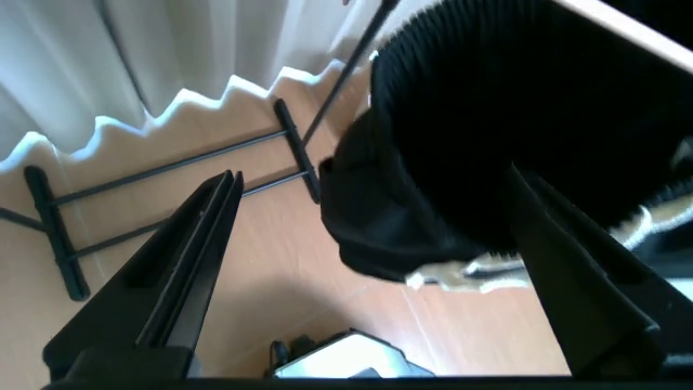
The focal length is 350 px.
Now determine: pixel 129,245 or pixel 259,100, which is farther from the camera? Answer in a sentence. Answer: Out of pixel 129,245 and pixel 259,100, the one further from the camera is pixel 259,100.
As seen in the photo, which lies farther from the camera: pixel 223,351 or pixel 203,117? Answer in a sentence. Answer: In terms of distance to the camera, between pixel 223,351 and pixel 203,117 the larger belongs to pixel 203,117.
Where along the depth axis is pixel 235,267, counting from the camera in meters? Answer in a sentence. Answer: The estimated depth of pixel 235,267 from the camera is 1.13 m.
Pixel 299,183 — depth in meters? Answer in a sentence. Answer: In this image, the depth of pixel 299,183 is roughly 1.27 m.
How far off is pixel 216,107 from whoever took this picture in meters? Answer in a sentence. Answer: Relative to the camera, pixel 216,107 sits at a depth of 1.25 m.
